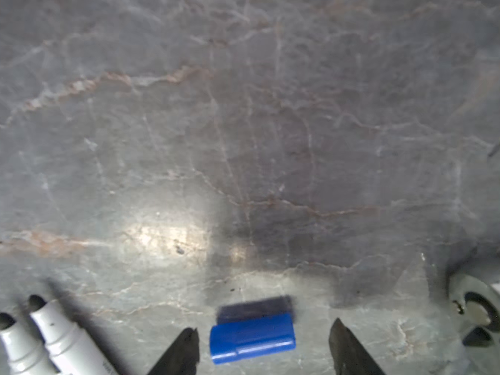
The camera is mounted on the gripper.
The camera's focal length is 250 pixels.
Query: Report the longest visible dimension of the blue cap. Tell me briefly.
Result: I'd put the blue cap at 3.5 cm.
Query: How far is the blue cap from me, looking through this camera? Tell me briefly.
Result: 10.1 cm from the camera.
